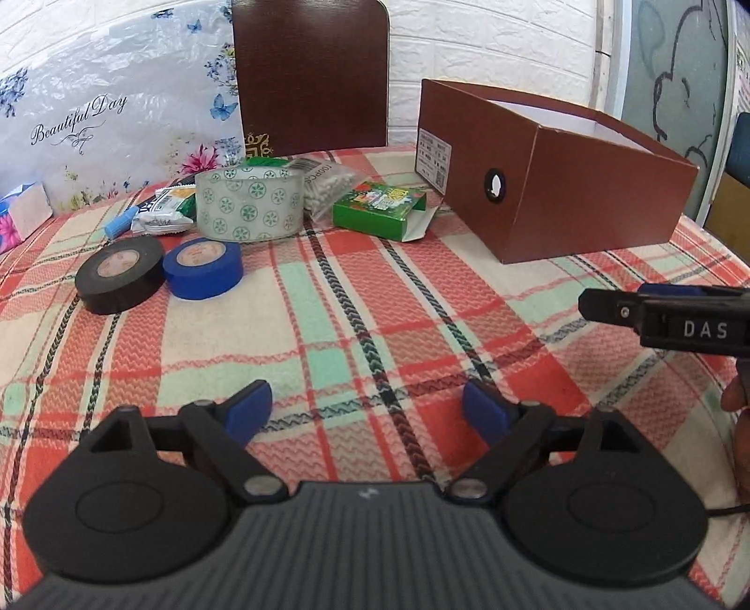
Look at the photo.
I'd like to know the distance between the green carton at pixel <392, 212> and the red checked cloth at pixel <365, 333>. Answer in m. It's about 0.111 m.
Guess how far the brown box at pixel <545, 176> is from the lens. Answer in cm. It's roughly 19.6 cm from the lens.
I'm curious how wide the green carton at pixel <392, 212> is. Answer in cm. Somewhere near 7.8 cm.
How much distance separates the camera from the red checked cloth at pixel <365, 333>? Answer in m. Estimated at 0.183 m.
